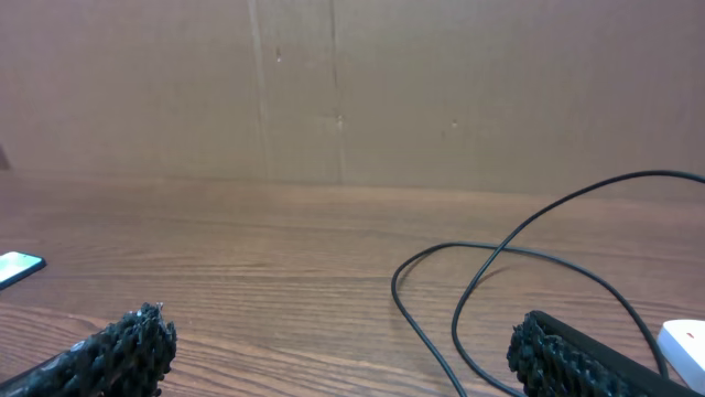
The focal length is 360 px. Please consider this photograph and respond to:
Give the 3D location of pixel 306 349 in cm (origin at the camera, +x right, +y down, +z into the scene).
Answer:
(-3.8, 13.6, 32.0)

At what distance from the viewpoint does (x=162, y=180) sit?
0.734m

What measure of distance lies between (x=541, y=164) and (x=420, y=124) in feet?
0.663

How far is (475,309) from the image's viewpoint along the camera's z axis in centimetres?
35.3

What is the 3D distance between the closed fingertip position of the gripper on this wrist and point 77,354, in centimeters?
5.8

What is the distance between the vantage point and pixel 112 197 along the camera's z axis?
26.10 inches

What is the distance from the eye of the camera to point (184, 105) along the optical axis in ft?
2.207

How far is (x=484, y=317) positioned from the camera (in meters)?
0.344

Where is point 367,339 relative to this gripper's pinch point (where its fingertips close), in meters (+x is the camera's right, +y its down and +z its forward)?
(0.017, 0.095, 0.232)

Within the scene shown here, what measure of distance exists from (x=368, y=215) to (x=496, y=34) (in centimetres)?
32.0

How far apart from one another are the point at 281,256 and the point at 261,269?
0.033 m

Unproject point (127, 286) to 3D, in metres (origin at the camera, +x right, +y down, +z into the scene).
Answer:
(-0.261, 0.105, 0.417)

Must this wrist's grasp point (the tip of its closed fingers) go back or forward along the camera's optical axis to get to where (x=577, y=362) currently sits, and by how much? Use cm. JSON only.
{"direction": "back", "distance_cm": 2.3}

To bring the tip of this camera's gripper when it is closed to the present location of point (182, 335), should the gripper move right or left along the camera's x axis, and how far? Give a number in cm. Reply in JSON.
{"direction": "left", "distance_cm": 16.1}

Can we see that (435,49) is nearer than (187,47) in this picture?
Yes

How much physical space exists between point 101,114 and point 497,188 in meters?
0.779

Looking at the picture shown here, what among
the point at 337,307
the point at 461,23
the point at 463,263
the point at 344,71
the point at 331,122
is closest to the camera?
the point at 337,307

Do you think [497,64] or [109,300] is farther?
[497,64]

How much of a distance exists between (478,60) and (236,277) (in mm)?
454

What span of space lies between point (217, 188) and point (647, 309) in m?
0.643

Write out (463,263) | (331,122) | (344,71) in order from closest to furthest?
1. (463,263)
2. (344,71)
3. (331,122)

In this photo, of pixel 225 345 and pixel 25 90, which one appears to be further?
pixel 25 90

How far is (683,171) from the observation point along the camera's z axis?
20.55 inches

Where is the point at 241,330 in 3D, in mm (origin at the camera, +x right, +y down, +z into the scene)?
(-104, 129, 345)

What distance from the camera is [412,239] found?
0.476 metres

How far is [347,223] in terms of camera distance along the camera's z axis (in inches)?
20.72

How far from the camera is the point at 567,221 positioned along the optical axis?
499 millimetres
